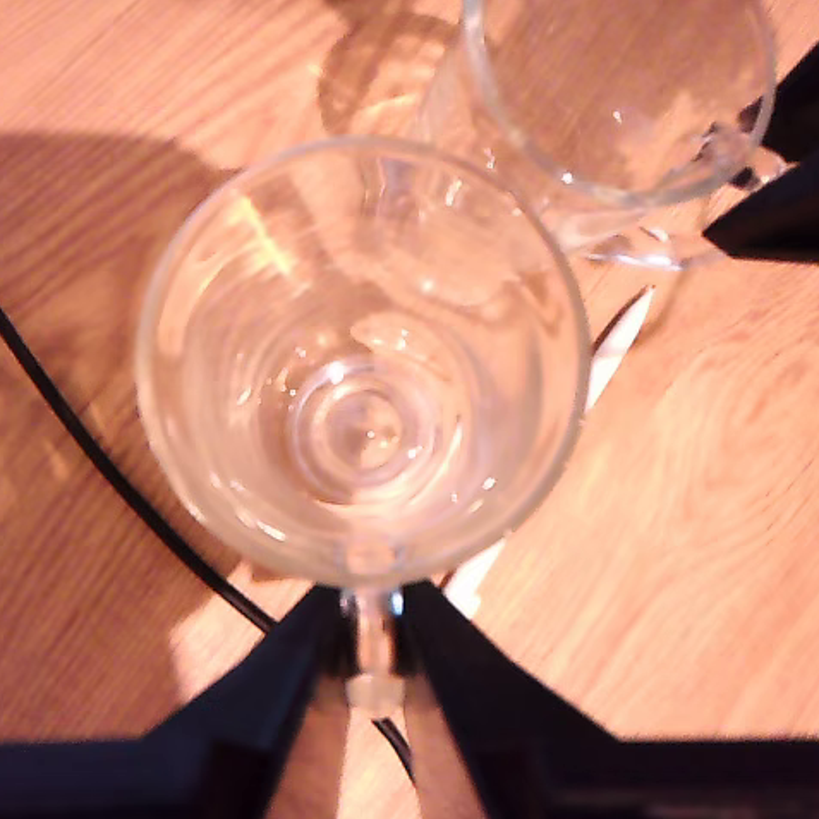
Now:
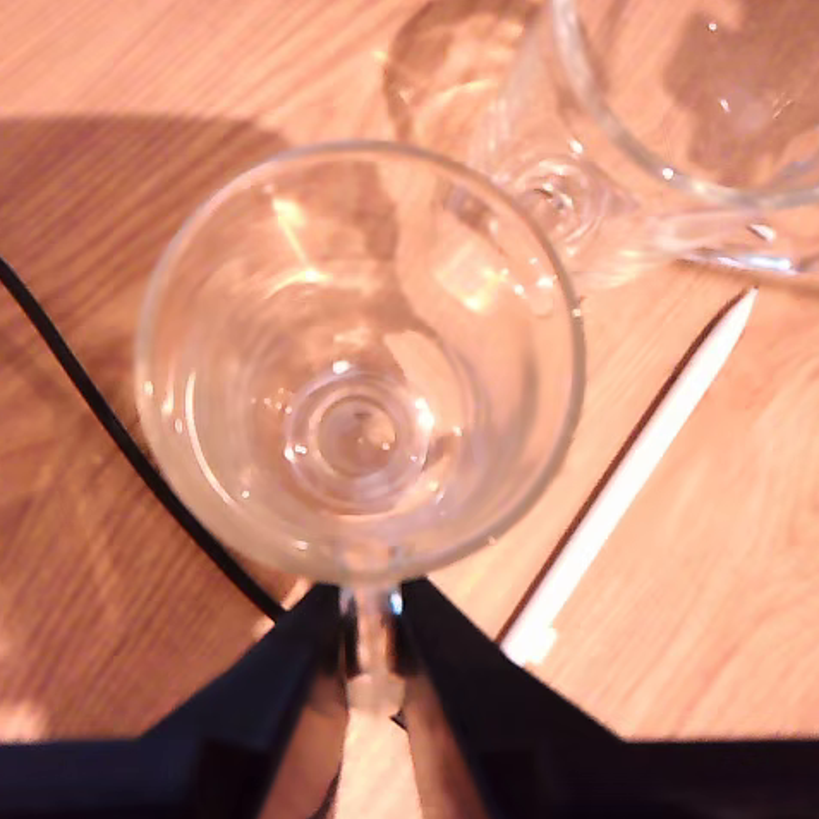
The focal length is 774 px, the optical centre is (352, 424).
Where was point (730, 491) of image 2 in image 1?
[633, 470]
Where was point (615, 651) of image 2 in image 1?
[533, 616]
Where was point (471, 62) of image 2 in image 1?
[398, 79]
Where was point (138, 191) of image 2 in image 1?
[86, 190]
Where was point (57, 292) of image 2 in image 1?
[7, 284]
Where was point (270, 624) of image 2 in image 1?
[215, 597]
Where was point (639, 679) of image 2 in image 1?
[555, 640]
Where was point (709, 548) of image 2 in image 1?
[616, 521]
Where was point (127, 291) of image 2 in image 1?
[76, 283]
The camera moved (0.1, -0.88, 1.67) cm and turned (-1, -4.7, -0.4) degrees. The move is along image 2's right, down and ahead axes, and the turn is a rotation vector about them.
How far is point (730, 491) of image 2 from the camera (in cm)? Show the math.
Same point in image 1: (633, 470)
Lens distortion: small
With the camera's turn undone = (633, 470) rotated by (1, 4.7, 0.4) degrees = (707, 460)
Parallax in y = 460 - 491 = -31 px
Pixels from centre = 460 - 424 = 36 px
Depth = (focal length × move down - pixels from centre × move ahead) / parallax = (774 × (-0.88) - 36 × 1.67) / (-31) = (-681.12 - 60.12) / (-31) = -741.24 / (-31) = 23.9 cm
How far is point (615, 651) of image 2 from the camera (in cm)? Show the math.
Same point in image 1: (533, 616)
Lens distortion: small
With the camera's turn undone = (533, 616) rotated by (1, 4.7, 0.4) degrees = (599, 607)
Parallax in y = 607 - 651 = -44 px
Pixels from centre = 607 - 424 = 183 px
Depth = (focal length × move down - pixels from centre × move ahead) / parallax = (774 × (-0.88) - 183 × 1.67) / (-44) = (-681.12 - 305.61) / (-44) = -986.73 / (-44) = 22.4 cm
